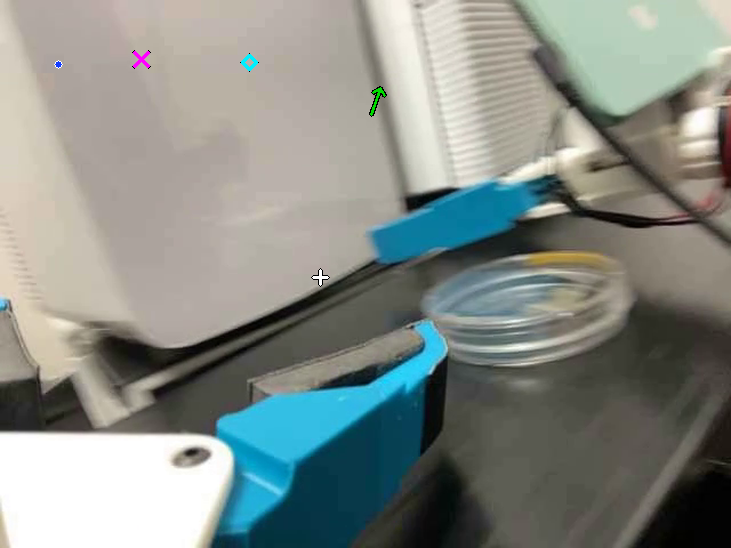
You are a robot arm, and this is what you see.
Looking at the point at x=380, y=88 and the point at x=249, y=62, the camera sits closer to the point at x=249, y=62.
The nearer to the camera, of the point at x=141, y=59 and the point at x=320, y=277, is the point at x=141, y=59.
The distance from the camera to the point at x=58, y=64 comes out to 335mm.
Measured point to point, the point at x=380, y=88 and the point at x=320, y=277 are 214mm apart.
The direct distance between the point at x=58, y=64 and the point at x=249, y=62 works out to 145mm.
